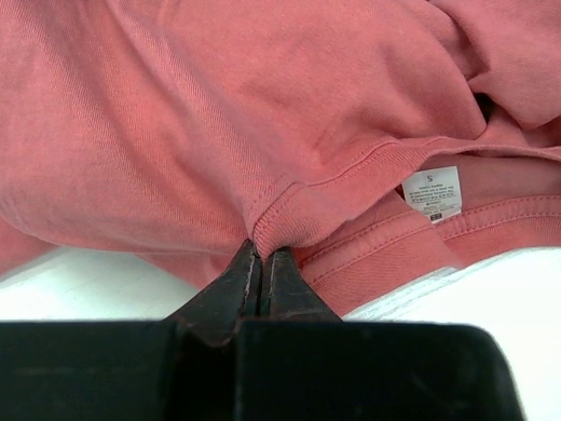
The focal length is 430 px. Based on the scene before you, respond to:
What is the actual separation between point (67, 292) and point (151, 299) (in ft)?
0.148

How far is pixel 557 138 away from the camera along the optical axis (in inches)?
7.59

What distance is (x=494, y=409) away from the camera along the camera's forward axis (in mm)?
31

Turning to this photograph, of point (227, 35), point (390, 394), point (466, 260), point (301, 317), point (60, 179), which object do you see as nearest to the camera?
point (390, 394)

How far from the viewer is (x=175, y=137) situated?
6.16 inches

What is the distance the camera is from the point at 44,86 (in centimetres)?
15.6

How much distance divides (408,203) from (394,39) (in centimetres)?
7.2

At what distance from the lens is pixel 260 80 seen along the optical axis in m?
0.175

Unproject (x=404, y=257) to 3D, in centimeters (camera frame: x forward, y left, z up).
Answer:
(18.8, -5.5, -2.1)

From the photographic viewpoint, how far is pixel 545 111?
0.177 m

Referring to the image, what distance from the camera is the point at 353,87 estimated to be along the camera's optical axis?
175 millimetres

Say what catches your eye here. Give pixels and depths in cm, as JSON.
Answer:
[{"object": "floppy red t-shirt", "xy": [218, 102], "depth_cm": 15.4}]

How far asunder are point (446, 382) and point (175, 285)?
19.8cm

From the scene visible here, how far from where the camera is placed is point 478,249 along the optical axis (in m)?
0.205

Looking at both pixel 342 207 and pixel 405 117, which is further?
pixel 405 117

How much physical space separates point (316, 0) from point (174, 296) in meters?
0.154

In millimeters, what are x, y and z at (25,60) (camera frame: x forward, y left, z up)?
(157, 96, 56)

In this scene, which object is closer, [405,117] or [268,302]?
[268,302]
